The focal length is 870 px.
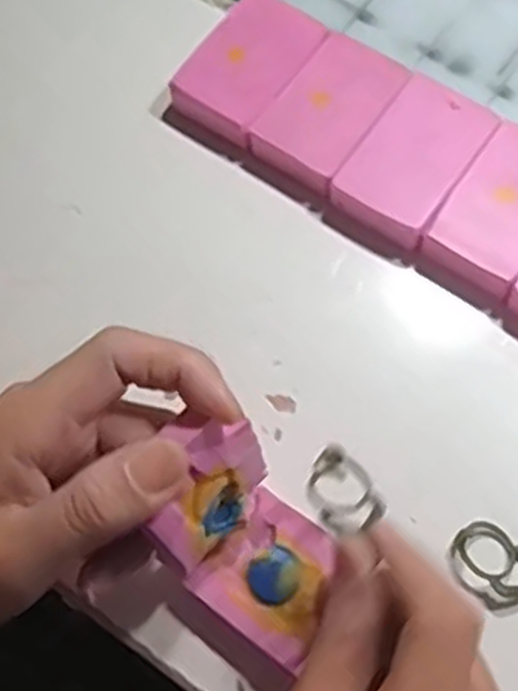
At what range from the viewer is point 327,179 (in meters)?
0.371

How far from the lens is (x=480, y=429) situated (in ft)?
1.138

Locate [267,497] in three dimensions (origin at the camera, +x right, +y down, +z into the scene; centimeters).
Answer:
(0.4, 5.7, 32.5)

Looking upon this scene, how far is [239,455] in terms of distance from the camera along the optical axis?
0.935 ft

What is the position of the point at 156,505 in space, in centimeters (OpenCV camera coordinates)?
(-2.9, 4.6, 25.4)

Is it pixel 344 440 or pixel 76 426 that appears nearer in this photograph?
pixel 76 426

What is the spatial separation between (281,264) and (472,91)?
119mm

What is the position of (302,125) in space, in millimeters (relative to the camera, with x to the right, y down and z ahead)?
(19, -94, 377)

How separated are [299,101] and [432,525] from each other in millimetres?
189

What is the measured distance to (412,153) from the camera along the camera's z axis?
36.9 centimetres

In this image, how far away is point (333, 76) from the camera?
385mm

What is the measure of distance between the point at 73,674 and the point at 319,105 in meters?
0.270

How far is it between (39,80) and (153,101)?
0.174 ft

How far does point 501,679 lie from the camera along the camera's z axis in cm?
30.3

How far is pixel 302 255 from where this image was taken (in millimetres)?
378

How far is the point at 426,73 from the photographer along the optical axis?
1.291 feet

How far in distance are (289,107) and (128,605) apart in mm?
216

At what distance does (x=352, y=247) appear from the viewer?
0.377 metres

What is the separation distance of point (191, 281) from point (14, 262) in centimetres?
8.0
